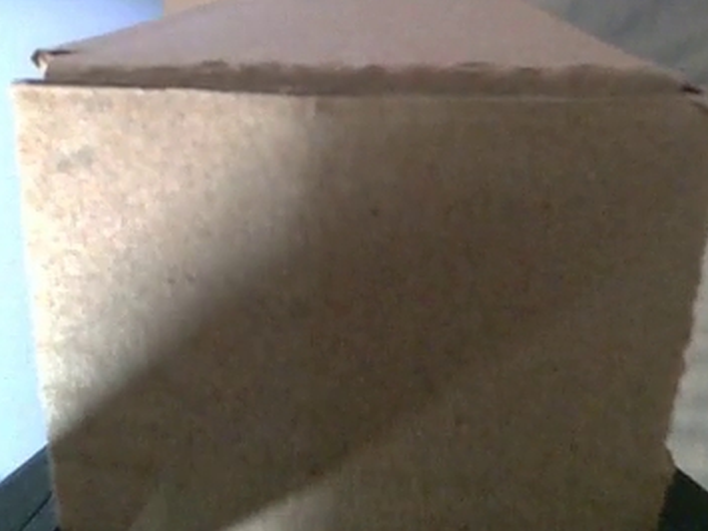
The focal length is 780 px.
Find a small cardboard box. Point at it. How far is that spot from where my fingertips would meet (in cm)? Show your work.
Where the fingertips would meet: pixel (348, 444), depth ≈ 9.5 cm
Small cardboard box: pixel (367, 228), depth ≈ 5.9 cm
Ahead = object depth - fingertip depth = 5.9 - 9.5 = -3.6 cm
Right of the fingertips ≈ 0.1 cm
Down from the fingertips ≈ -3.0 cm
Total distance = sqrt(ahead^2 + right^2 + down^2) = sqrt((-3.6)^2 + 0.1^2 + (-3.0)^2) = 4.7 cm
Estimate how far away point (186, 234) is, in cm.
6.0
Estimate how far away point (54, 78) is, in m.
0.058
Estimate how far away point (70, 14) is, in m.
0.899
